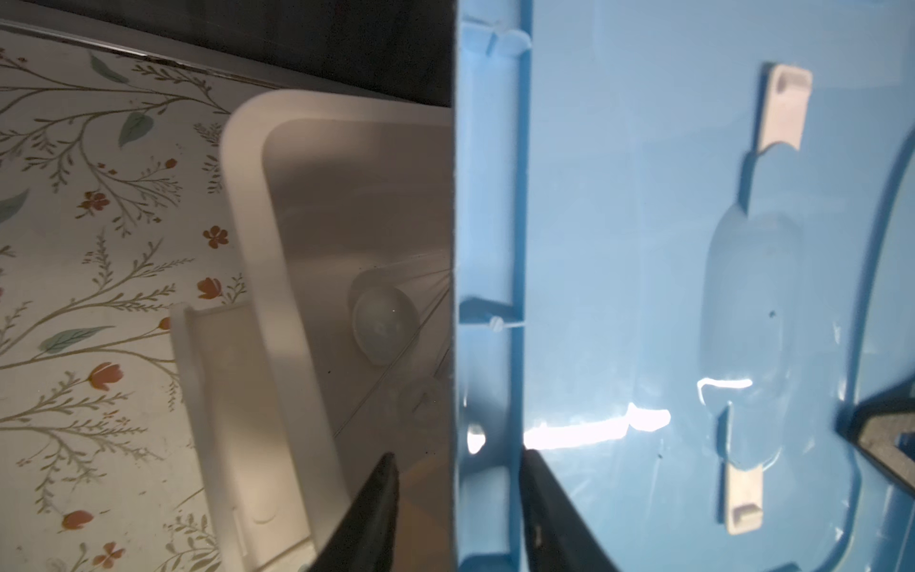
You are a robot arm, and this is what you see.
remaining end effector advance to the blue lid: 4.4 centimeters.
L/R of the blue lid w.r.t. gripper: Right.
